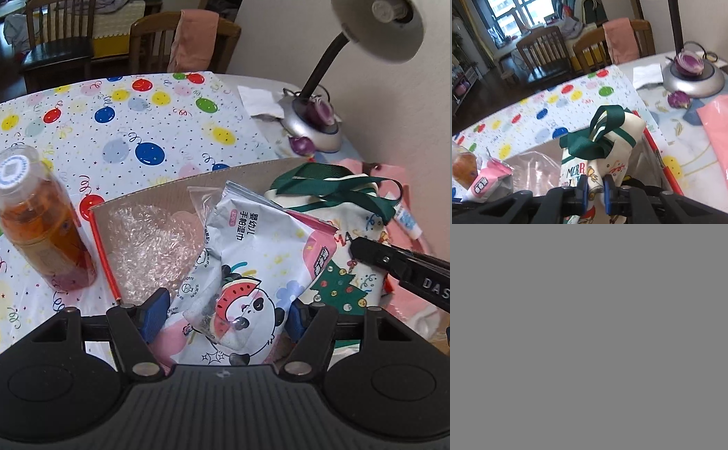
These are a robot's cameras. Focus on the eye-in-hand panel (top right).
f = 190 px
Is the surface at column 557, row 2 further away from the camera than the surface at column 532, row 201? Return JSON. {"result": true}
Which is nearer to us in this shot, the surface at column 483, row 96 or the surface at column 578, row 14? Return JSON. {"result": "surface at column 578, row 14"}
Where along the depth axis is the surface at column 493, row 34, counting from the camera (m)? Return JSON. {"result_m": 4.27}
